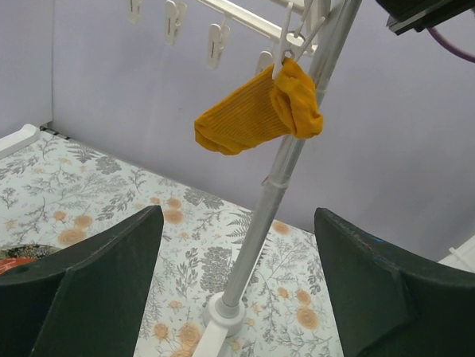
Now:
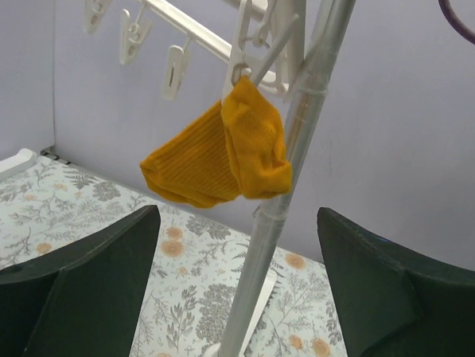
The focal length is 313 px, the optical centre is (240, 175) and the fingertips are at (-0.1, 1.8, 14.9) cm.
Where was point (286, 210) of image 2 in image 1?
[288, 180]
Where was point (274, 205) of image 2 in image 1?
[280, 175]
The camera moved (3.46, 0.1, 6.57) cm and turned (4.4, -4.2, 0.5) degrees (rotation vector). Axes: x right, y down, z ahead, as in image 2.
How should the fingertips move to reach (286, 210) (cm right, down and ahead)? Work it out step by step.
Match in image 1: (288, 180)
Lens distortion: small
Corrected for the turn = (288, 180) rotated by (-4.4, 4.2, -0.5) degrees = (312, 204)
Parallax in x = 312 - 286 = 26 px
Pixels from centre = 312 - 240 = 72 px
Depth = (focal length * move right - pixels from centre * move ahead) / parallax = (313 * 3.46 - 72 * 6.57) / 26 = (1082.98 - 473.04) / 26 = 609.94 / 26 = 23.5 cm
Right of the camera = (x - centre x) * depth / focal length = (286 - 240) * 23.5 / 313 = 3.5 cm
Down from the camera = (y - centre y) * depth / focal length = (210 - 175) * 23.5 / 313 = 2.6 cm
From the fingertips = (right, down, depth) - fingertips = (3.5, 2.6, 23.5) - (-0.1, 1.8, 14.9) = (3.6, 0.8, 8.6) cm
Would the fingertips close on that exact spot? no
